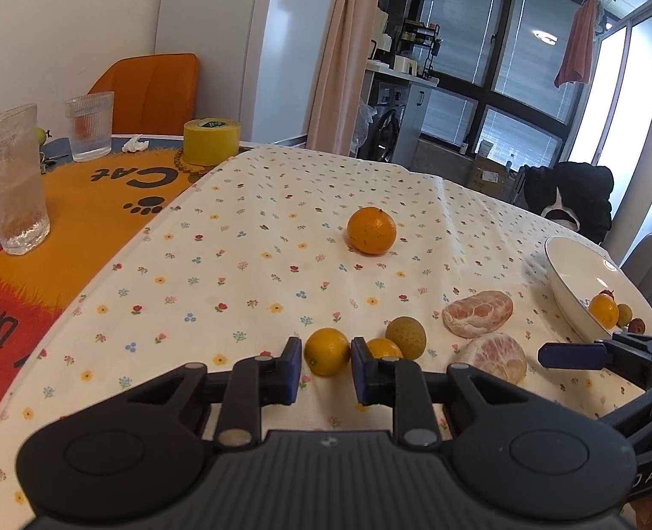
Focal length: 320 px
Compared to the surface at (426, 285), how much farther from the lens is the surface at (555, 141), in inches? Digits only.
69.7
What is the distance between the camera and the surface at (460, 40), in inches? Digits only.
81.2
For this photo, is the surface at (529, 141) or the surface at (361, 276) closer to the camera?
surface at (361, 276)
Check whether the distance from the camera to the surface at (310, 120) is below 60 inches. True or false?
True.
